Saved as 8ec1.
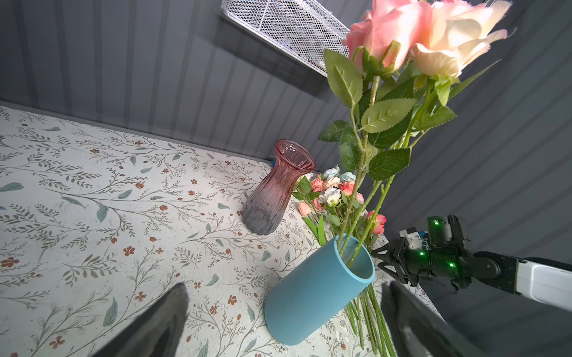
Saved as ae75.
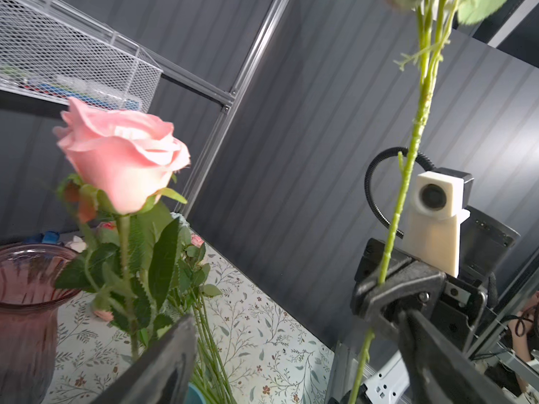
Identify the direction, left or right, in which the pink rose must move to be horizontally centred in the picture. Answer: Right
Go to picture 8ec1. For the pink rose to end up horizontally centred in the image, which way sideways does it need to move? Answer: Left
